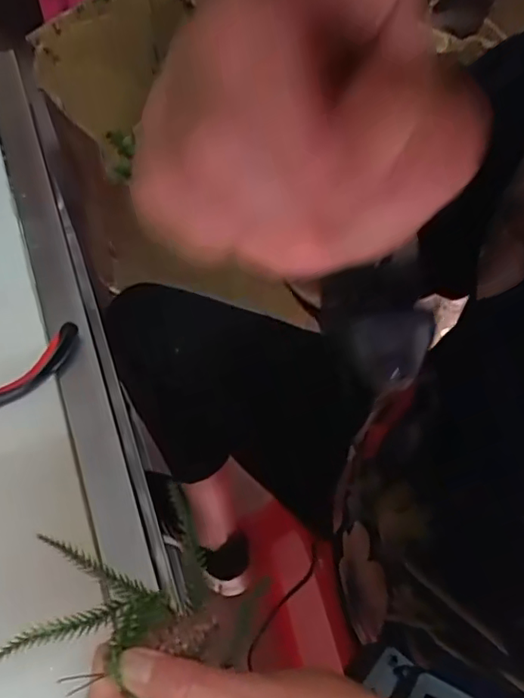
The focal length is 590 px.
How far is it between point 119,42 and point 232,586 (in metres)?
0.984

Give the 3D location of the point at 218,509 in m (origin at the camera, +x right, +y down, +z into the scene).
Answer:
(-0.064, 0.227, 0.802)

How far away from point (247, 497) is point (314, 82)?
0.738m

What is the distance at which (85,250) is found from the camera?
3.258ft

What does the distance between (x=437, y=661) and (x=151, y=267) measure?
800mm

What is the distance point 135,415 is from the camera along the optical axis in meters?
0.706

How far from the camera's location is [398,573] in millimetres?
344

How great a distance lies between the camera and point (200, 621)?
24.1 cm

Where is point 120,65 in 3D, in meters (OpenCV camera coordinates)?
(-0.280, -0.543, 1.162)

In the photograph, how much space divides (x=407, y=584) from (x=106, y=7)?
104.8 centimetres

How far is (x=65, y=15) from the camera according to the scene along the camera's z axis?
99.1 cm

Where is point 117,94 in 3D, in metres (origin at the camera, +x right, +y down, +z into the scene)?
(-0.300, -0.513, 1.216)

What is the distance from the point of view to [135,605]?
0.245 meters

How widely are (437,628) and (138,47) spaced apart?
1.163 meters

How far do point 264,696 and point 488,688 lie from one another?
15.7cm

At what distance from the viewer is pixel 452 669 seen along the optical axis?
0.323m

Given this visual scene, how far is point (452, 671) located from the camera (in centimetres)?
32.3

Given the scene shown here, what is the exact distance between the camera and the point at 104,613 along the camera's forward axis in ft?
0.790
